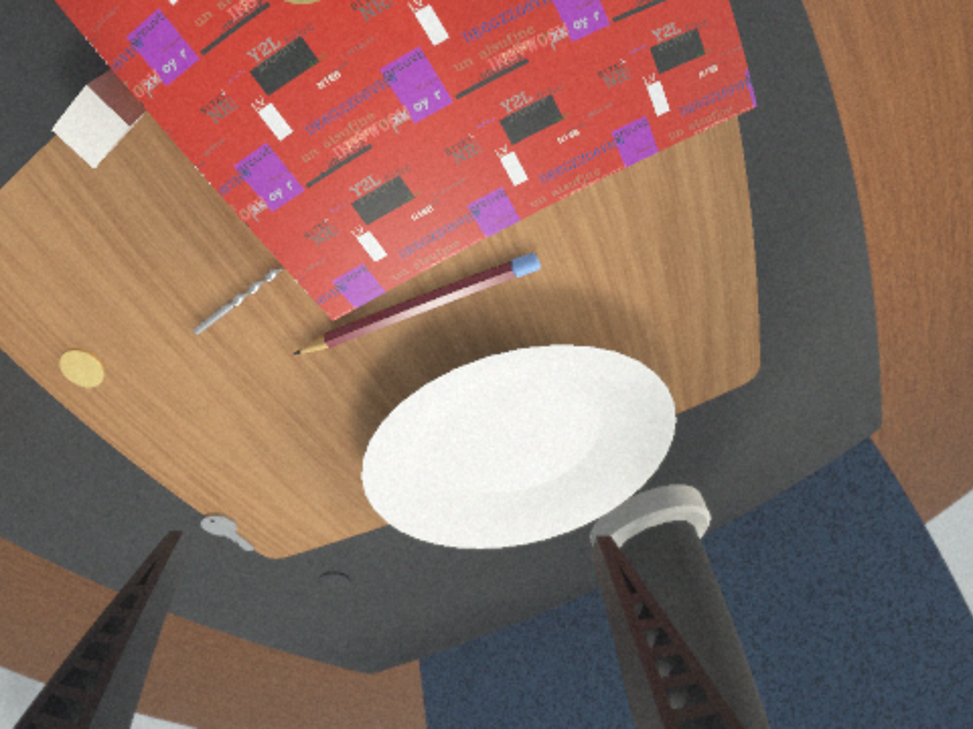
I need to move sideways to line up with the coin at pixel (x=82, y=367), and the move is six inches left.
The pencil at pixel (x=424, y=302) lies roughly five inches from the fingertips.
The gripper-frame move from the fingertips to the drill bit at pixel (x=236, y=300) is three inches left, one inch up and five inches forward.
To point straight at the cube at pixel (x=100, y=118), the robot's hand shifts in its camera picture up.
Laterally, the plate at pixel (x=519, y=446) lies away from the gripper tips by two inches right.
